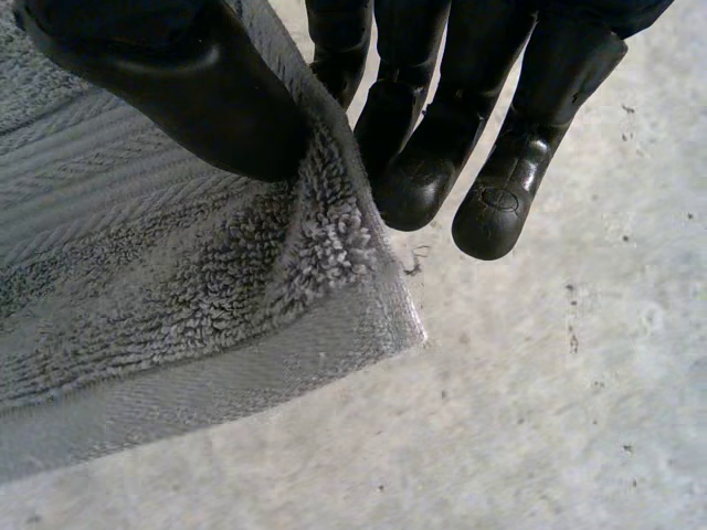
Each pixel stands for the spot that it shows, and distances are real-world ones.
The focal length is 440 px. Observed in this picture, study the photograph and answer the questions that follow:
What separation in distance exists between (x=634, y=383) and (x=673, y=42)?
458 millimetres

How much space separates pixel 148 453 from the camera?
499 millimetres

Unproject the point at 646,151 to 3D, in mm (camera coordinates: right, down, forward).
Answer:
(397, -147, 576)

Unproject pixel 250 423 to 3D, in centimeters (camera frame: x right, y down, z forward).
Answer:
(-12.0, 19.6, 52.4)

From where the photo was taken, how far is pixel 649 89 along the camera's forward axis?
1.872ft

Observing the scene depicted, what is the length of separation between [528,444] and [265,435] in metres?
0.342

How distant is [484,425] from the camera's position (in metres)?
0.561

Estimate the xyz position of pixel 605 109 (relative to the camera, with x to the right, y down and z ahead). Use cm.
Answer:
(33.6, -19.9, 56.6)

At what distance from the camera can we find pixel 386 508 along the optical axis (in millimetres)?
544

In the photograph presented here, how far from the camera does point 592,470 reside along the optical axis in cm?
58.4

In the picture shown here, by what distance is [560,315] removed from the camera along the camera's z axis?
1.875 feet

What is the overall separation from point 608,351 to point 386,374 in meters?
0.306

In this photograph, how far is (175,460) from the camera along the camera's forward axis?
0.505m

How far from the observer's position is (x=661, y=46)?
1.865 feet

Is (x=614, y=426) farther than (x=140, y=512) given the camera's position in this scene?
Yes

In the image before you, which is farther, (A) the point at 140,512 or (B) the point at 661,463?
(B) the point at 661,463

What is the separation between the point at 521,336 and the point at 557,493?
0.220m

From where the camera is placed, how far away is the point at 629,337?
0.585 meters

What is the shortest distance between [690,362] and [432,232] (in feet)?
1.357

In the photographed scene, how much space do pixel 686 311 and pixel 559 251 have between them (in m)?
0.209
